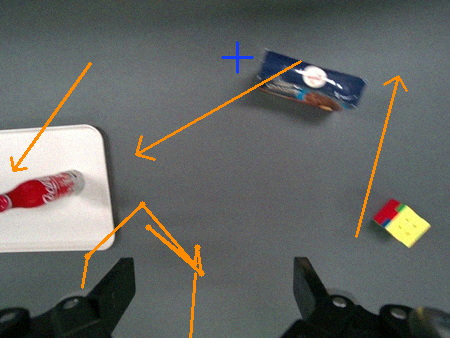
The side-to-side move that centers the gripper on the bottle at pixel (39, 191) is 31 cm left.
